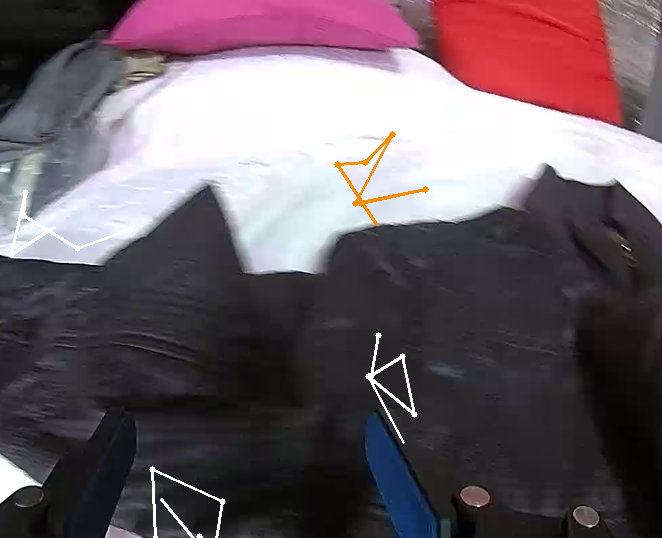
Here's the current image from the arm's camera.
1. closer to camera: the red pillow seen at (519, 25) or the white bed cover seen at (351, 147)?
the white bed cover
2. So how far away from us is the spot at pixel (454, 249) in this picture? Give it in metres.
about 0.292 meters
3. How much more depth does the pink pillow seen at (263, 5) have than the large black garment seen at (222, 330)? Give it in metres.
about 0.268 meters
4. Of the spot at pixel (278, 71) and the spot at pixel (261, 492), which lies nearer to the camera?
the spot at pixel (261, 492)
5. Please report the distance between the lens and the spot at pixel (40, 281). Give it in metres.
about 0.269 meters
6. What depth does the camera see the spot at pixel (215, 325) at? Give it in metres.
about 0.173 meters
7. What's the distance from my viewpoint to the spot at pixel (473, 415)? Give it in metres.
about 0.190 meters
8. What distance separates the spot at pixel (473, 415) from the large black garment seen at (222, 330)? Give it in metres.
about 0.130 meters
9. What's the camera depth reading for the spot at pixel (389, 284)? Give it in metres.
about 0.249 meters
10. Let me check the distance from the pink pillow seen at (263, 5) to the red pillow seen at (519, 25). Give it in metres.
about 0.513 meters
